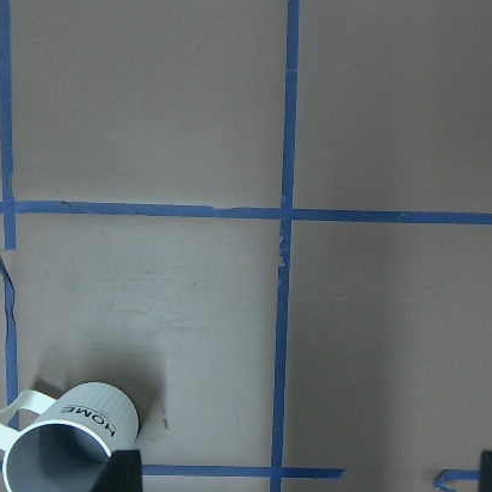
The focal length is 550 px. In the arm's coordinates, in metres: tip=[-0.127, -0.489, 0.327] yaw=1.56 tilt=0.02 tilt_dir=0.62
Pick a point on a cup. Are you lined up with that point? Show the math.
Cup: pixel (54, 460)
Going straight down, the gripper lands at: (273, 285)
Gap right in the picture ≈ -0.189 m
Gap up in the picture ≈ -0.142 m
Picture right, in the arm's axes = (cos(yaw), sin(yaw)) = (cos(1.56), sin(1.56)) = (0.011, 1.000)
Picture up, in the arm's axes = (-sin(yaw), cos(yaw)) = (-1.000, 0.011)
Move = gap right · picture right + gap up · picture up = -0.189 · (0.011, 1.000) + (-0.142) · (-1.000, 0.011) = (0.140, -0.191) m
Target = tip + move = (-0.127, -0.489) + (0.140, -0.191) = (0.013, -0.680) m
Length of the move = √(0.140² + (-0.191)²) = 0.237 m
Lined up (within 0.02 m)? 0.237 ≥ 0.02, so no
